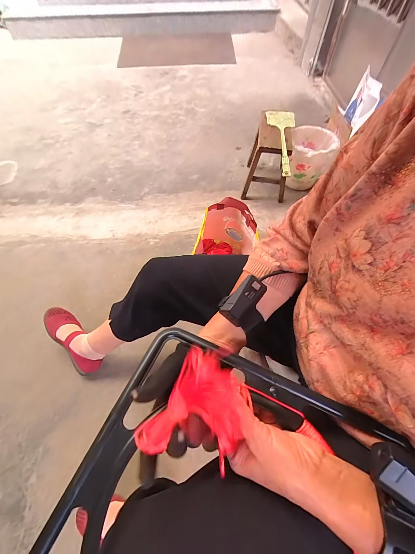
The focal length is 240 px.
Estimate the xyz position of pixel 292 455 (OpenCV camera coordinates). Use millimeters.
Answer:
(79, 168, 223)

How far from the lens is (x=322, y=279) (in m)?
0.275

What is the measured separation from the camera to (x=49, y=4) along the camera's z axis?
168.0 centimetres

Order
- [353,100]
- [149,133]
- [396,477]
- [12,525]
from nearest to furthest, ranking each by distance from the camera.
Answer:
[396,477] → [12,525] → [353,100] → [149,133]

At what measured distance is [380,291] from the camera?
20.9 cm

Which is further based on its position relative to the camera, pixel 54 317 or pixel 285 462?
pixel 54 317

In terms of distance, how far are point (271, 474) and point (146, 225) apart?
3.550 ft

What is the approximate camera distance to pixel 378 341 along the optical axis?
0.227 m

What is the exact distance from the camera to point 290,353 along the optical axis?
17.09 inches

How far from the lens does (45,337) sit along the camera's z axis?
83.8cm

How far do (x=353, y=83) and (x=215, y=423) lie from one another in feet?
7.119

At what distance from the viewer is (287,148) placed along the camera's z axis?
3.164ft

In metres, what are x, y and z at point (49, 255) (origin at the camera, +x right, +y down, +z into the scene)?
(-0.675, -0.090, 1.014)

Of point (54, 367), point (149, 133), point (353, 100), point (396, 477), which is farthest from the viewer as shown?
point (149, 133)

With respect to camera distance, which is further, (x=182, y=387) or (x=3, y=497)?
(x=3, y=497)

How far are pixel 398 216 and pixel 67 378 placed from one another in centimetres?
92.5

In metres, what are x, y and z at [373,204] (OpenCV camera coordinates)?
(0.152, -0.066, 0.218)

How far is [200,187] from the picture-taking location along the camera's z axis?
127.9cm

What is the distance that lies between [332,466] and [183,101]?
194.1 centimetres

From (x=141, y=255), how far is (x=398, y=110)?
949 millimetres

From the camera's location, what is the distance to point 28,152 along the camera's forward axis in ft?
4.732

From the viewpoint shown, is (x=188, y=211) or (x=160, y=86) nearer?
(x=188, y=211)

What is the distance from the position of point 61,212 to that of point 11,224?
0.761 ft
